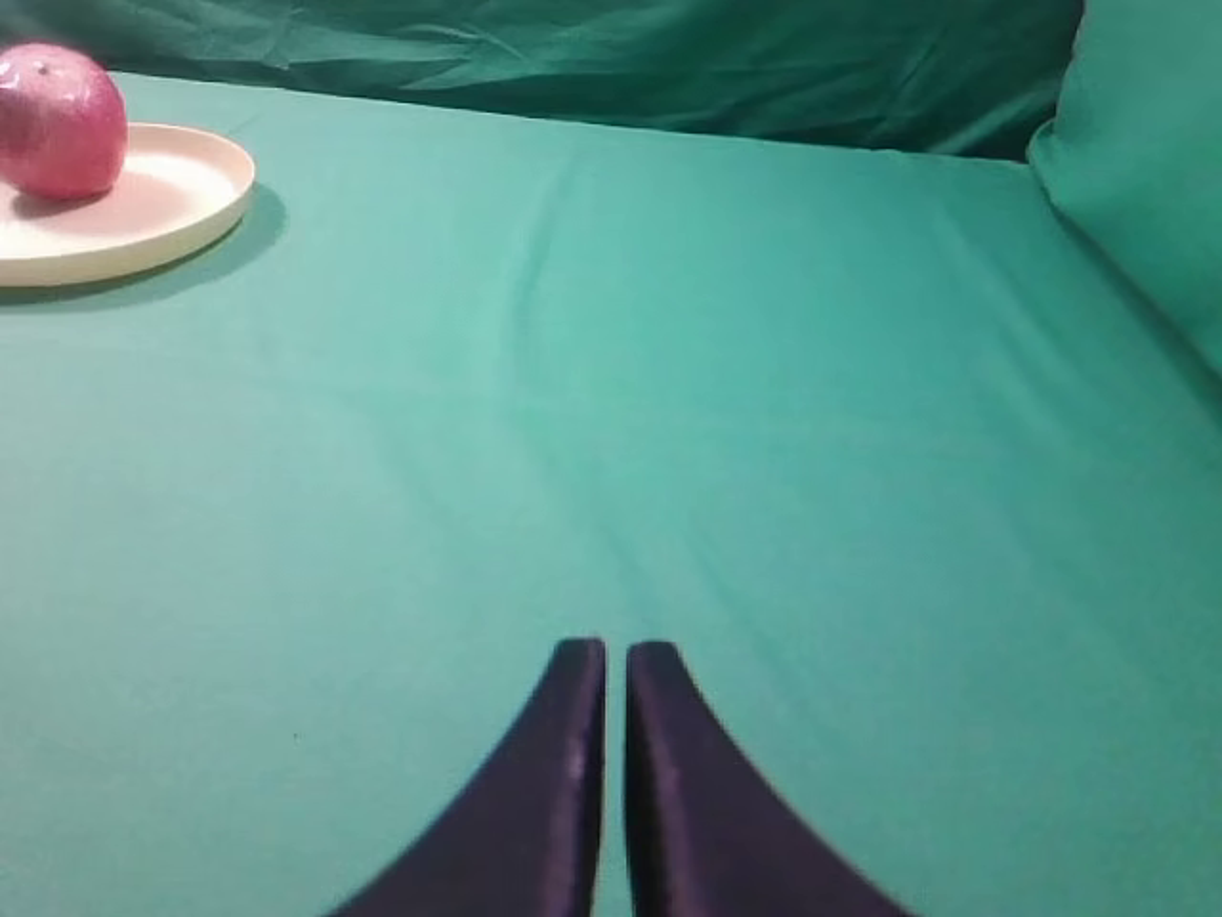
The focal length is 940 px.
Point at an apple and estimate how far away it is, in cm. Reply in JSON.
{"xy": [63, 125], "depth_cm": 49.2}
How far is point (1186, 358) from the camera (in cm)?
45.4
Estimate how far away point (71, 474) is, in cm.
35.4
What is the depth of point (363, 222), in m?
0.53
